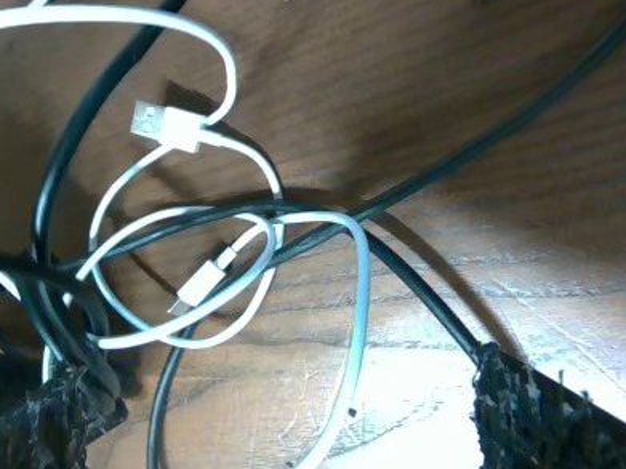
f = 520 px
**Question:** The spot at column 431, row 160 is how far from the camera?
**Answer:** 15.4 centimeters or so.

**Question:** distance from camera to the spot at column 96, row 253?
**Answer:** I'd estimate 20.3 centimeters.

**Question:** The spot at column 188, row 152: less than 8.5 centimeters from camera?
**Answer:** No.

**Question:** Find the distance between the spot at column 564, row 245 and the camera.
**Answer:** Close to 14.3 centimeters.

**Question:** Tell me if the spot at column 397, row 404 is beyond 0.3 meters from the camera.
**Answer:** No.

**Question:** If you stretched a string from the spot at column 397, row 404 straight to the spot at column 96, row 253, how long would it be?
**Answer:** About 12.7 centimeters, straight-line.

